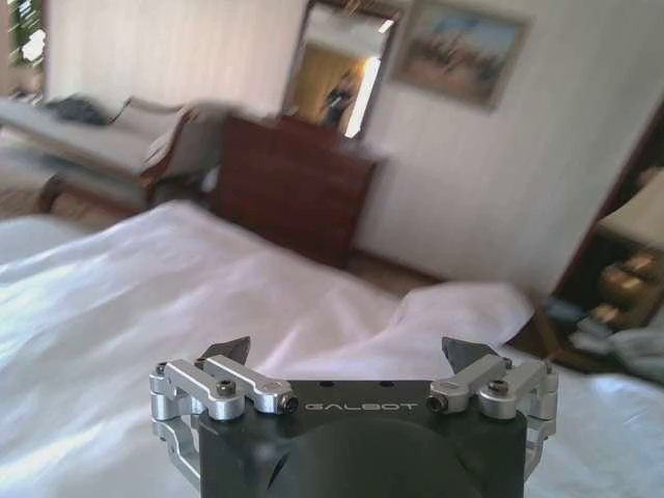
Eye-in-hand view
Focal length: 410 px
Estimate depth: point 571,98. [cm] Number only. 259
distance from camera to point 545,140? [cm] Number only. 270
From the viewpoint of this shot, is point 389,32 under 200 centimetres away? nope
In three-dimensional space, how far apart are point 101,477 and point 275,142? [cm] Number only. 255
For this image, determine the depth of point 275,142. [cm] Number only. 276
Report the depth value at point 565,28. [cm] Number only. 250
